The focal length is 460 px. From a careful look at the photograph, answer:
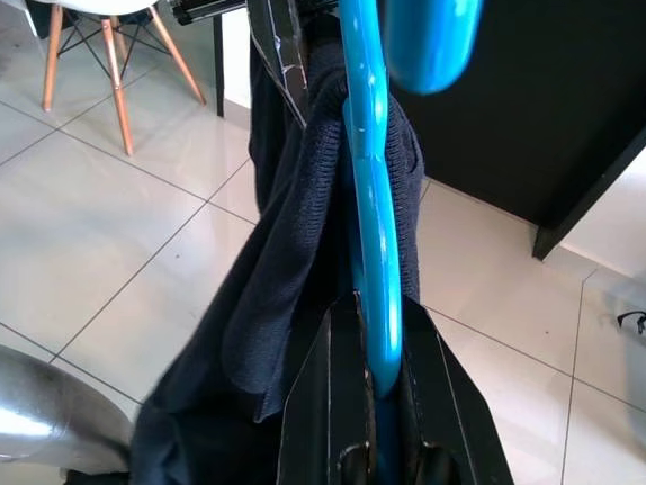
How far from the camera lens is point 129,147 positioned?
1295 mm

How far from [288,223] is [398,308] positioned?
0.040 m

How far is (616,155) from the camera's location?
1043 mm

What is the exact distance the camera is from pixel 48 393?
1.328 feet

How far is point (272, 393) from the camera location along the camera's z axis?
12.8 cm

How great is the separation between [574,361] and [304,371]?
1.233 meters

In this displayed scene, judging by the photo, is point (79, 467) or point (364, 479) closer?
point (364, 479)

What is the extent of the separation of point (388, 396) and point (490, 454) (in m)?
0.017

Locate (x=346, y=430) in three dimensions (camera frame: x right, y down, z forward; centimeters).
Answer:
(0.3, 2.6, 6.4)

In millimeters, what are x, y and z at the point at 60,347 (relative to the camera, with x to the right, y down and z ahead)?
(-546, 217, 961)

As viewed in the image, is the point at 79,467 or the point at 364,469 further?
the point at 79,467

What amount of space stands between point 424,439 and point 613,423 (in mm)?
1221

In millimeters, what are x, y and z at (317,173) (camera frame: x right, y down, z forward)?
(-1, -15, 99)

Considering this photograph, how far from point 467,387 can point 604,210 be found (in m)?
1.254

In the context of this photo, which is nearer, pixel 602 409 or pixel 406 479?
pixel 406 479

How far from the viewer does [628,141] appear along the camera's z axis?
3.320ft

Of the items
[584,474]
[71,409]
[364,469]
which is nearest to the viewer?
[364,469]

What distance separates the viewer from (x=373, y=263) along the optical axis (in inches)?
2.88

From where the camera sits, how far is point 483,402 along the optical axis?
70 millimetres

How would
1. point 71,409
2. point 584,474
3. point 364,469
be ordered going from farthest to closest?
point 584,474
point 71,409
point 364,469

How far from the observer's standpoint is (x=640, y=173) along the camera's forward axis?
3.396 ft

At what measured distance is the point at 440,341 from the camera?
80 millimetres
